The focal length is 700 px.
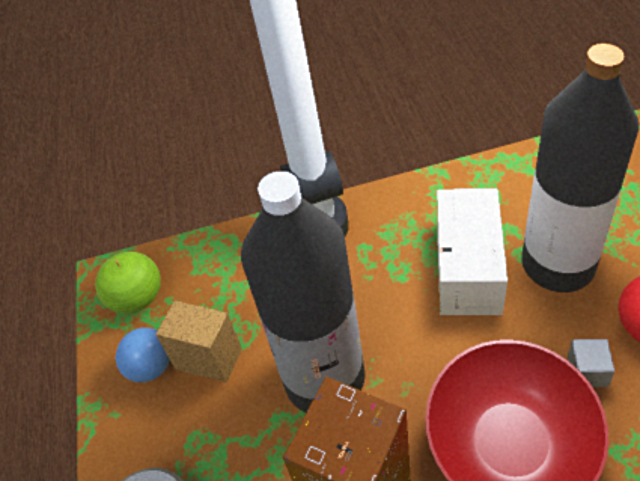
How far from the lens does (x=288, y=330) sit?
0.613m

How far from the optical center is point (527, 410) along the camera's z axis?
717 millimetres

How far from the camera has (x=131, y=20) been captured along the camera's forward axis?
2486mm

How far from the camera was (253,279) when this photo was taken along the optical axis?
22.55 inches

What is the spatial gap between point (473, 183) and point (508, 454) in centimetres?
35.5

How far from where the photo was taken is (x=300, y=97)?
2.337 ft

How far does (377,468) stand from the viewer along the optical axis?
0.515m

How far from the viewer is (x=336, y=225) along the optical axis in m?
0.588

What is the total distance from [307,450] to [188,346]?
0.245m

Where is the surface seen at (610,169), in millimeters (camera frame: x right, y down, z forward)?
(272, -66, 630)

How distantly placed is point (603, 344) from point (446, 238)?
0.640 ft

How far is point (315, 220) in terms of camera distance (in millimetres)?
554

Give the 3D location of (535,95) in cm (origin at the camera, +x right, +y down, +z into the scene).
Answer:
(64.8, -43.3, 201.7)

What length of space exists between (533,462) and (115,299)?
47.5 cm

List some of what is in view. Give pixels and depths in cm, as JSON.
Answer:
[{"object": "block", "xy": [592, 361], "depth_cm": 70.5}, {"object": "box", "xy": [199, 341], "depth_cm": 72.8}, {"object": "ball", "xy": [142, 356], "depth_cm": 75.7}]
